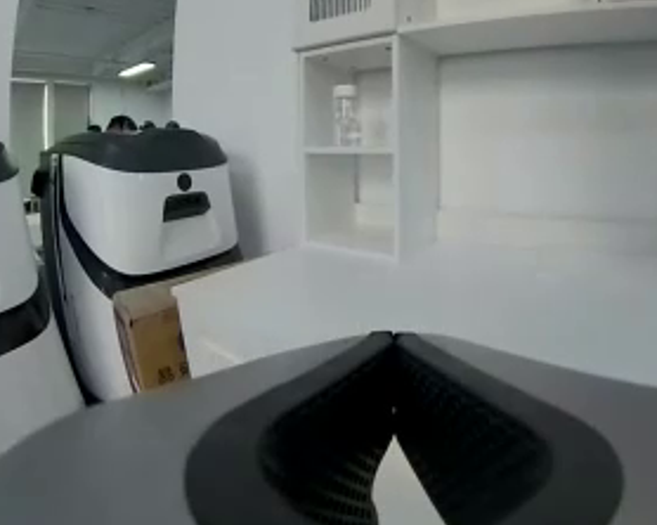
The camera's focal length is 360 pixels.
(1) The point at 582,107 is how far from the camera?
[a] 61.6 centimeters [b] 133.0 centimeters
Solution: a
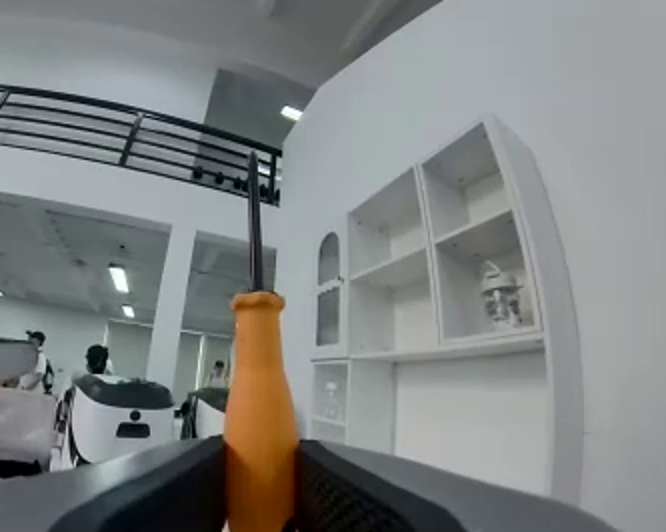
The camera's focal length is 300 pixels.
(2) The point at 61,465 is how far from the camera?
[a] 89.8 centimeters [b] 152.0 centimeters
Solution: a
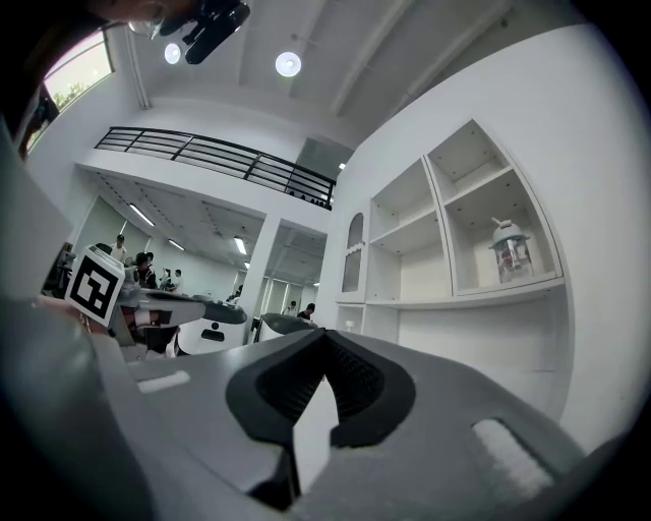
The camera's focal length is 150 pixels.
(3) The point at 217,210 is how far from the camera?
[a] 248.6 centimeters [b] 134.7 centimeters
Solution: a
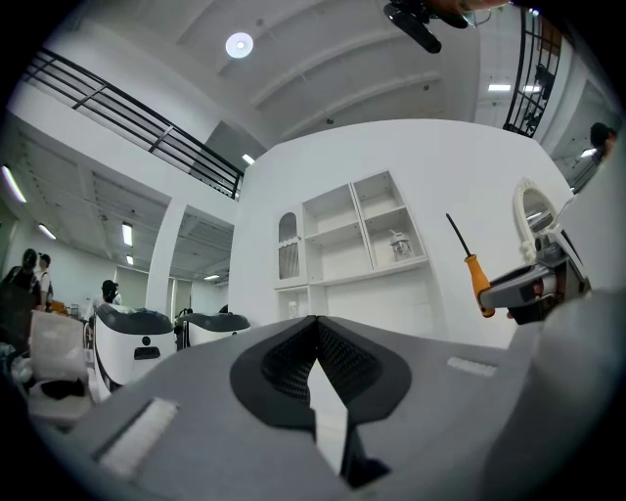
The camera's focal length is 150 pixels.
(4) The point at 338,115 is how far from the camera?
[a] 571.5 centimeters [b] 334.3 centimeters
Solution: b
